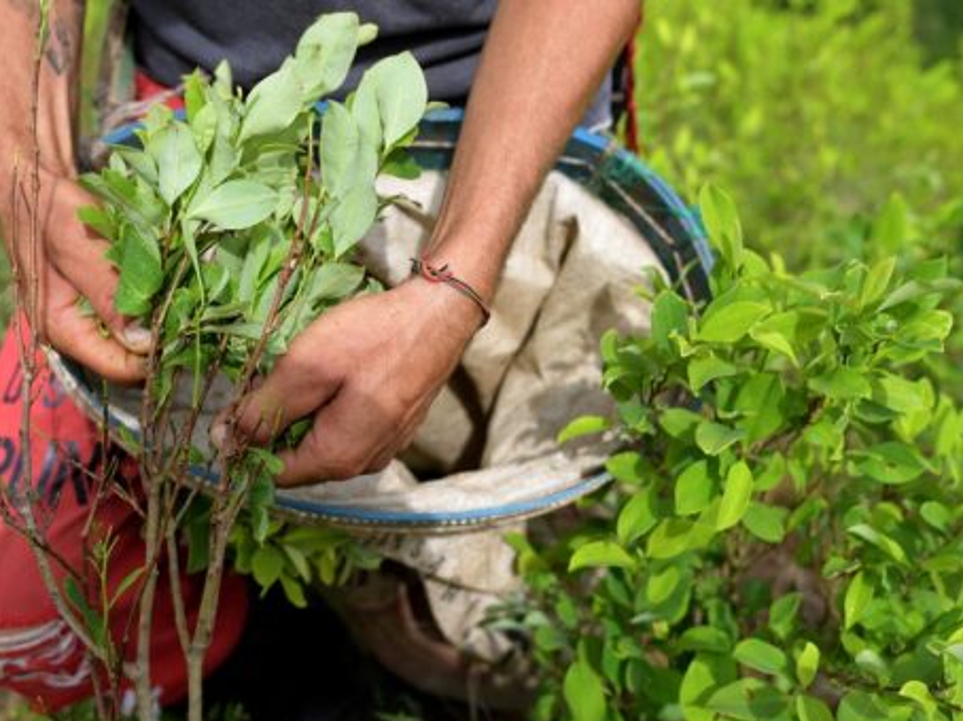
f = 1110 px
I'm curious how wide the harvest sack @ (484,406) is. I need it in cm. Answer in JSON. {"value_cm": 36.3}
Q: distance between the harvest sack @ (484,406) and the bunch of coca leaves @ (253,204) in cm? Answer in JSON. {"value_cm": 27.9}
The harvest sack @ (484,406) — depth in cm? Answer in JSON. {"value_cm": 70.9}
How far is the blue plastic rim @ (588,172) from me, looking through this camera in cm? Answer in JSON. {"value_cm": 67.7}
